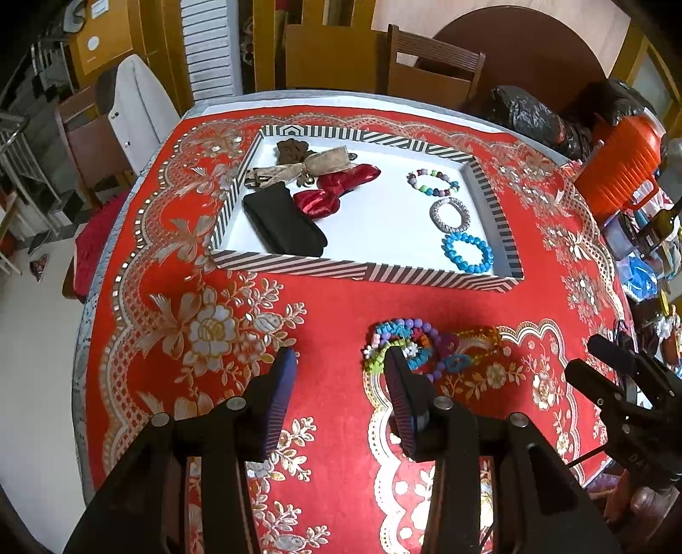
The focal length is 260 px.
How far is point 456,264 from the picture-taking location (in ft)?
0.92

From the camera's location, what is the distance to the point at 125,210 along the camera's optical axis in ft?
0.89

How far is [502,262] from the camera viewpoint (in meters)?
0.28

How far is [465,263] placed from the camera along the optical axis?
27.3 centimetres

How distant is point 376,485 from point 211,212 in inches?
13.23

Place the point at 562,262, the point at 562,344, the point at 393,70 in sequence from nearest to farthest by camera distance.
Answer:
the point at 562,344, the point at 562,262, the point at 393,70

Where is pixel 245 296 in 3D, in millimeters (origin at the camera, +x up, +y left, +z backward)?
(-10, 91, -239)

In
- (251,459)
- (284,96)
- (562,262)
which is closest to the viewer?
(251,459)

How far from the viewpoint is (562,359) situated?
242 millimetres

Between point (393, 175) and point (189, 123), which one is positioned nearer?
point (393, 175)

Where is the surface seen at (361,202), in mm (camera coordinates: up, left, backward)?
(102, -25, -307)

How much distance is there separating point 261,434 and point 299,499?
0.16 metres

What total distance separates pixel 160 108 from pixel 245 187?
0.71 m

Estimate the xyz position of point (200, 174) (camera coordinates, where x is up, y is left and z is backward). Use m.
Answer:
(0.159, 0.202, -0.311)

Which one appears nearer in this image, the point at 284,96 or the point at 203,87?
the point at 284,96

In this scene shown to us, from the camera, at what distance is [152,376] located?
0.19m

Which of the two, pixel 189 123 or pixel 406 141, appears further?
pixel 189 123

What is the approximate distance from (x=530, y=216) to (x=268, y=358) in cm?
45.4

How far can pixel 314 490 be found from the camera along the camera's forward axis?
167 millimetres

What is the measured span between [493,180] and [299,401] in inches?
17.94

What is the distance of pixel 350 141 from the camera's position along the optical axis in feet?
1.13

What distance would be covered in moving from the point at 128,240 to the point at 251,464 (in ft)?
0.97

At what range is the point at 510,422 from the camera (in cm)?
6.3
